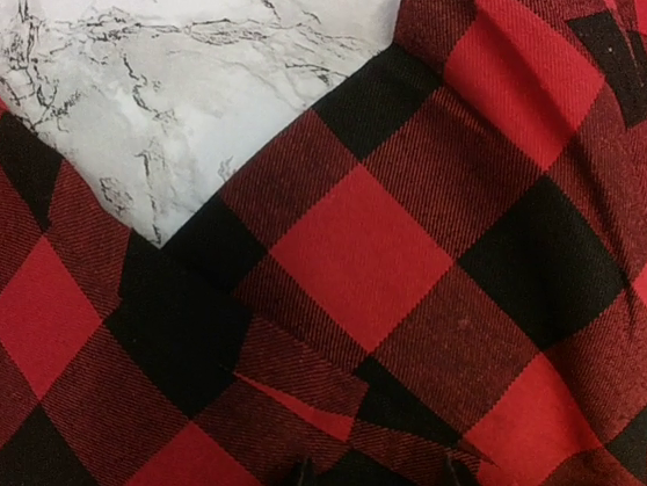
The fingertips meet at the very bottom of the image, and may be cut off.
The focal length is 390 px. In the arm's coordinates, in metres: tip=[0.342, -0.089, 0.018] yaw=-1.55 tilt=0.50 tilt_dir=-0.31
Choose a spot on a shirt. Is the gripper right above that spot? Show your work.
Shirt: pixel (466, 278)
Where the gripper would land: (373, 465)
Offset right in the image ≈ 0.027 m
Offset up in the image ≈ 0.052 m
Image right, in the arm's axes = (cos(yaw), sin(yaw)) = (cos(-1.55), sin(-1.55)) = (0.021, -1.000)
Image up, in the arm's axes = (-sin(yaw), cos(yaw)) = (1.000, 0.021)
Move = offset right × image right + offset up × image up = 0.027 × (0.021, -1.000) + 0.052 × (1.000, 0.021) = (0.053, -0.026) m
New position = tip + move = (0.342, -0.089) + (0.053, -0.026) = (0.395, -0.115) m
Distance to move = √(0.053² + (-0.026)²) = 0.059 m
Lined up (within 0.02 m)? 0.059 ≥ 0.02, so no
